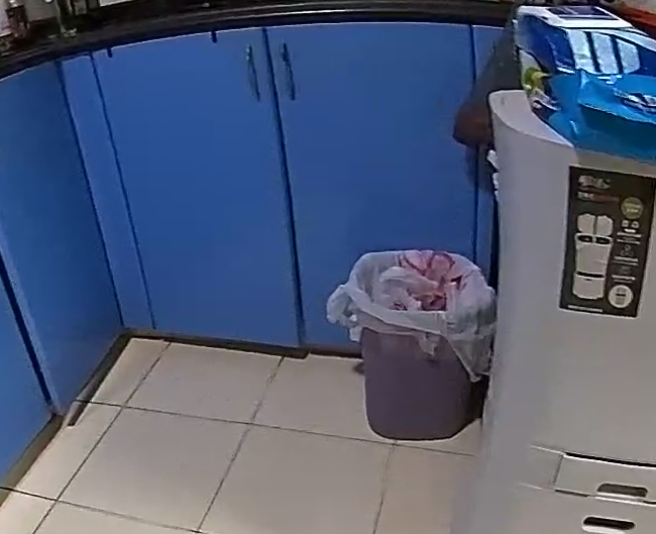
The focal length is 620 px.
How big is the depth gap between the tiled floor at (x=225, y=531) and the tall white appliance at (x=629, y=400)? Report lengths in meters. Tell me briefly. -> Close to 0.40 m.
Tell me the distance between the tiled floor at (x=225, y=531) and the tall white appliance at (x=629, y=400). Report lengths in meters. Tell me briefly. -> About 0.71 m, straight-line.
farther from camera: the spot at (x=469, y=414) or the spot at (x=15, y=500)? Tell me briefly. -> Farther: the spot at (x=469, y=414)
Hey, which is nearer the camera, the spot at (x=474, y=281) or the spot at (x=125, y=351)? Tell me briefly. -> The spot at (x=474, y=281) is closest.
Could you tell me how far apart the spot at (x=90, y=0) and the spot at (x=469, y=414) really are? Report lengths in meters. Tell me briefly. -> About 1.46 m.
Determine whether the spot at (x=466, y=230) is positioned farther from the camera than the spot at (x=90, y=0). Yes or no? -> No
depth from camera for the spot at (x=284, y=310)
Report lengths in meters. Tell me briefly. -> Roughly 1.39 m.
